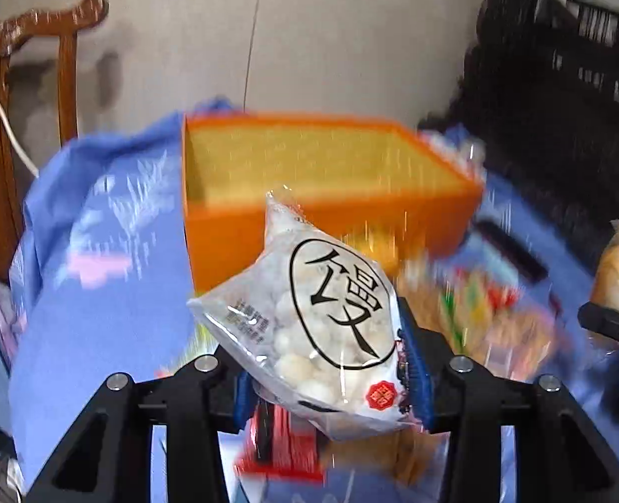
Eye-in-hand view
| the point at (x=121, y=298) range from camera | 274 mm |
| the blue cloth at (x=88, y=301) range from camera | 261 mm |
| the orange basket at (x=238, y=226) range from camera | 233 mm |
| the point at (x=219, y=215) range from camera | 221 mm |
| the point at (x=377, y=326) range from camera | 89 mm |
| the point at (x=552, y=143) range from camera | 464 mm |
